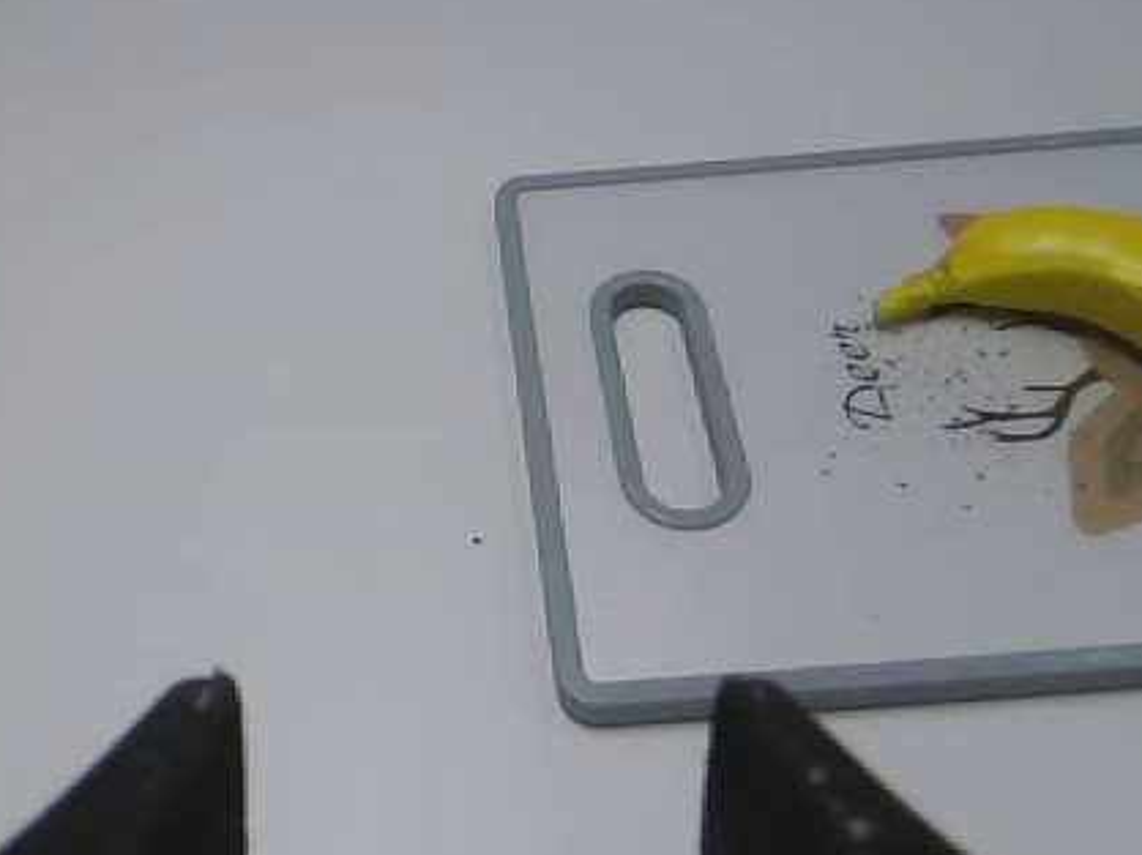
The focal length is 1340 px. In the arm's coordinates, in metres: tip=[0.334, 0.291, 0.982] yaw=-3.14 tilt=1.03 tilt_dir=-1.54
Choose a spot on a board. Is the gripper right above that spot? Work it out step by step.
Board: at (553, 465)
Where the gripper would land: below the image
Gap right in the image ≈ 0.019 m
Gap up in the image ≈ 0.202 m
Image right, in the arm's axes = (cos(yaw), sin(yaw)) = (cos(-3.14), sin(-3.14)) = (-1.000, -0.002)
Image up, in the arm's axes = (-sin(yaw), cos(yaw)) = (0.002, -1.000)
Move = gap right · image right + gap up · image up = 0.019 · (-1.000, -0.002) + 0.202 · (0.002, -1.000) = (-0.019, -0.202) m
Goal = tip + move = (0.334, 0.291) + (-0.019, -0.202) = (0.315, 0.089) m
Length of the move = √((-0.019)² + (-0.202)²) = 0.203 m
Lined up (within 0.02 m)? 0.203 ≥ 0.02, so no
